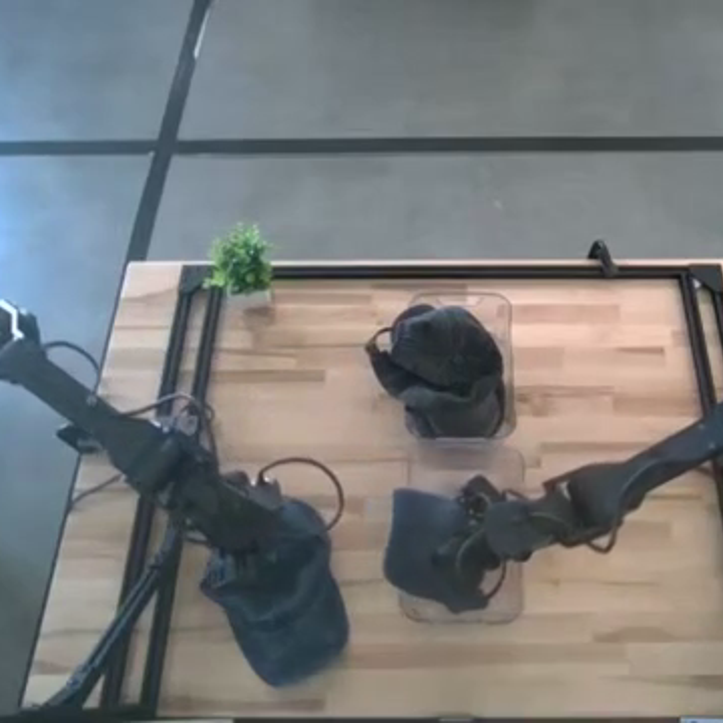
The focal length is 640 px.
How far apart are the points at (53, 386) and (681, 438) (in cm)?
69.0
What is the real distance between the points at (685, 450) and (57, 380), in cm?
69.2
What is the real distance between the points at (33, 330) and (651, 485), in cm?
73.0
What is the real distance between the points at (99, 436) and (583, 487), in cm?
55.1
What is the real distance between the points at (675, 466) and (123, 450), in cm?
60.7
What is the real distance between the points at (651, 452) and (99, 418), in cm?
61.6
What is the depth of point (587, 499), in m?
0.743
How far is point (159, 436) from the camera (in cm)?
72.2
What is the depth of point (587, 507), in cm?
74.2
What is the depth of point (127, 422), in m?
0.719
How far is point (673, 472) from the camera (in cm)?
69.5
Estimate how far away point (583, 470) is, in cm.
75.2
